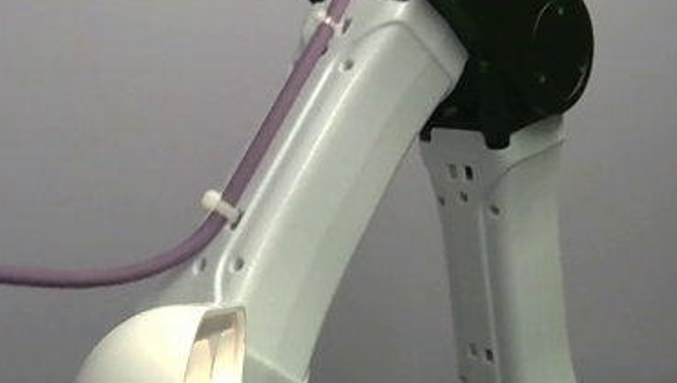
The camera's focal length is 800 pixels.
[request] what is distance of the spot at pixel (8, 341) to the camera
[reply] 33.1 inches.
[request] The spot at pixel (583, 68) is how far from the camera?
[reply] The depth is 15.2 inches.
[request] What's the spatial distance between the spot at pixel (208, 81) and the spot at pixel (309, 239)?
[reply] It's about 19.1 inches.
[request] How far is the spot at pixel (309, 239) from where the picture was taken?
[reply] It's 12.2 inches away.
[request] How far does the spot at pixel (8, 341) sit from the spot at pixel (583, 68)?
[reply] Roughly 27.1 inches.
